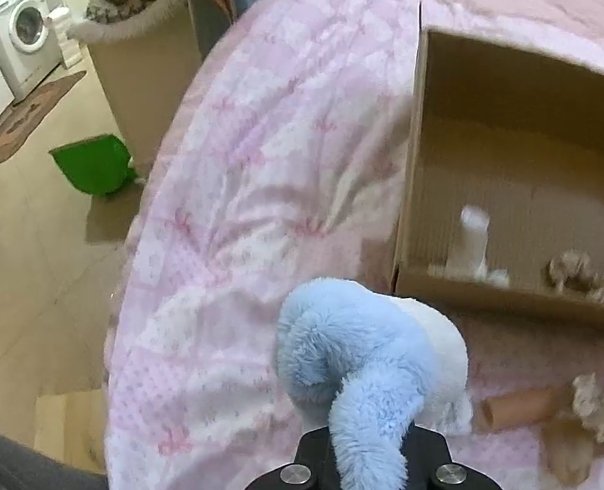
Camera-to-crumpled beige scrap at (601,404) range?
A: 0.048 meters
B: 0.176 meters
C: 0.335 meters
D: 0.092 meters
B: 0.176 meters
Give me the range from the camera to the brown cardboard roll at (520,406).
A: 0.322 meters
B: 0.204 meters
B: 0.204 meters
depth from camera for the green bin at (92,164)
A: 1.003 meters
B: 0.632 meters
A: 1.003 meters
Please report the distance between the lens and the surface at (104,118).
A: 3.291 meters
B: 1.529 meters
B: 1.529 meters
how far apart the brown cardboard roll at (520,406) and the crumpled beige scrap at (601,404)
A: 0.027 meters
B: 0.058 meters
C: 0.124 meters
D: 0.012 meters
B: 0.058 meters
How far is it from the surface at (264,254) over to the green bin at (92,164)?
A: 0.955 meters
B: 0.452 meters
A: 0.955 meters
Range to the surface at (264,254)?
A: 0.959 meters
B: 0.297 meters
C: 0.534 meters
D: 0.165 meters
B: 0.297 meters
